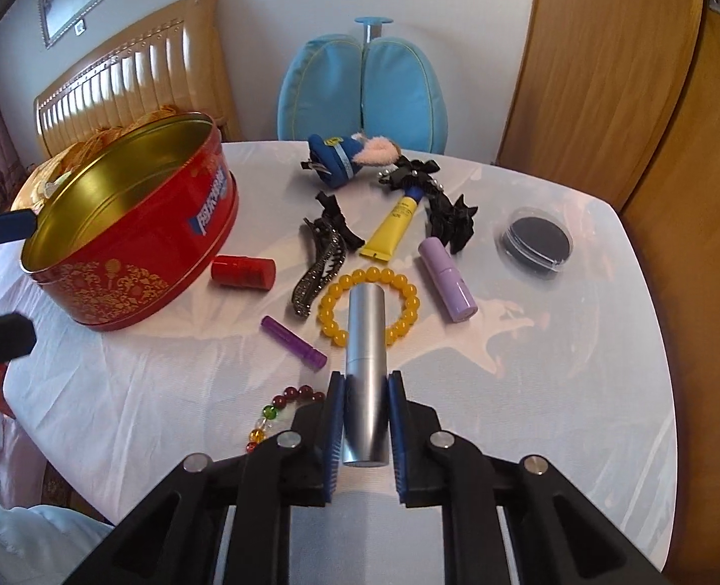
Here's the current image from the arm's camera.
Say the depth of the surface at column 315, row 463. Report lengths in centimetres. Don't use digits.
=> Seven centimetres
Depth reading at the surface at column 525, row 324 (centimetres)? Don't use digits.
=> Twenty-three centimetres
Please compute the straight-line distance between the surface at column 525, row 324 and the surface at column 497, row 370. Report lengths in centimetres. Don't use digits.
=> Five centimetres
